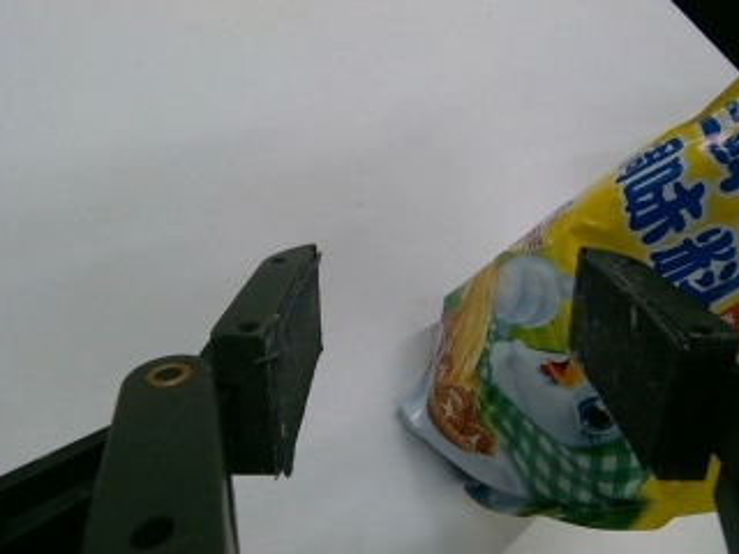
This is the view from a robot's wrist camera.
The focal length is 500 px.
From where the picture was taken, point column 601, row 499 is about 5 in away.
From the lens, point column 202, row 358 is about 3 in away.
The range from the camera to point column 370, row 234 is 10 in.
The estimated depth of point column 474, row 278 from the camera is 8 in.
